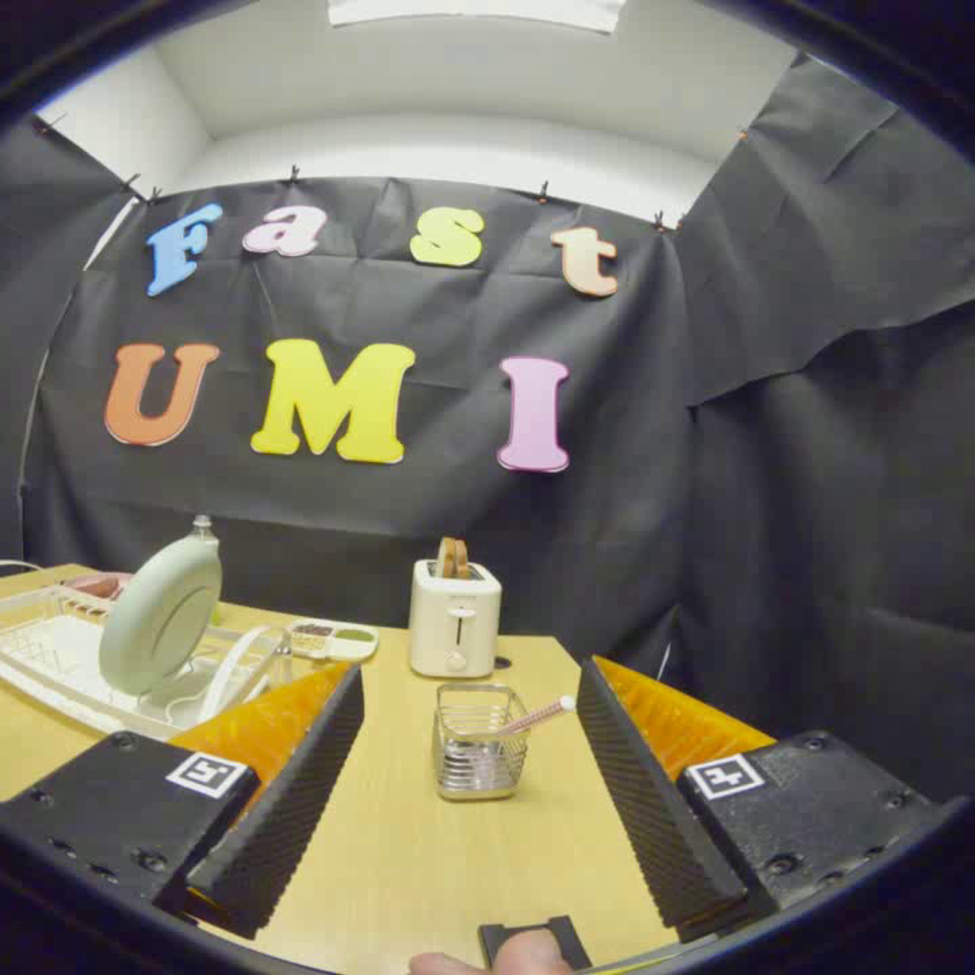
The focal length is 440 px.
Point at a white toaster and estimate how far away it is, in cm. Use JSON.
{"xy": [457, 604], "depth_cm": 57.8}
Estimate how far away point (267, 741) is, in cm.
8.3
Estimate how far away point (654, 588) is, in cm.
95.1
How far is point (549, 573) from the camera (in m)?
0.954
